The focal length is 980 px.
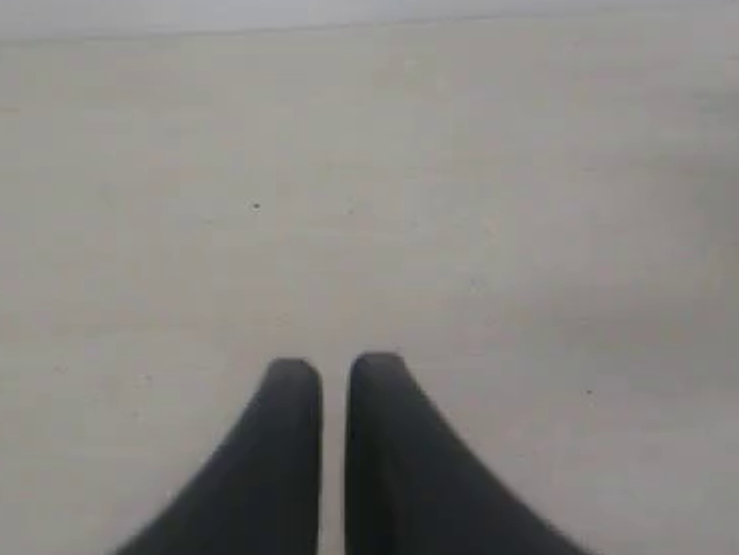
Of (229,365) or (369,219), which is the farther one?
(369,219)

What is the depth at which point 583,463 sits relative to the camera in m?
0.354

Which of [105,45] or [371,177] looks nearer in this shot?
[371,177]

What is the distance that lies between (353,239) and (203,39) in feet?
0.835

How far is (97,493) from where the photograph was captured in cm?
34.0

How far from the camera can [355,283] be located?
1.428ft

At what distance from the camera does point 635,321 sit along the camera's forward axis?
417 millimetres

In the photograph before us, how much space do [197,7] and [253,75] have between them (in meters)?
0.085

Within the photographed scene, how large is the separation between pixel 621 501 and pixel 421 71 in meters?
0.340

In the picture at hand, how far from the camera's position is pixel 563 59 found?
0.625 meters

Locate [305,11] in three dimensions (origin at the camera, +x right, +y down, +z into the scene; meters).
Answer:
(-0.044, -0.183, 0.664)

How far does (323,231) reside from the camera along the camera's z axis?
468 mm

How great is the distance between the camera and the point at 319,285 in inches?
17.07

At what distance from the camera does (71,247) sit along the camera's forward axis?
0.455 meters

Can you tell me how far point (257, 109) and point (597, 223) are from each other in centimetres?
21.1

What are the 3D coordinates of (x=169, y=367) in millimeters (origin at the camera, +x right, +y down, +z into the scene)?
(-79, 35, 390)

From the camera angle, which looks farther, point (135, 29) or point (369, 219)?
point (135, 29)

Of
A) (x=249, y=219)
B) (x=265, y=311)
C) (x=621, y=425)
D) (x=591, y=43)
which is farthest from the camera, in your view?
(x=591, y=43)

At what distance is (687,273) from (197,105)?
0.951 feet

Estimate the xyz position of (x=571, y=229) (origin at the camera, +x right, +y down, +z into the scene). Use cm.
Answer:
(9.6, -2.3, 47.2)

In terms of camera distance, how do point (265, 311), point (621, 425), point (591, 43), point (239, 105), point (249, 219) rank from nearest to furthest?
1. point (621, 425)
2. point (265, 311)
3. point (249, 219)
4. point (239, 105)
5. point (591, 43)

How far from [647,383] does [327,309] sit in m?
0.131

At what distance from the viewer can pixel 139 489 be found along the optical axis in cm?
34.2
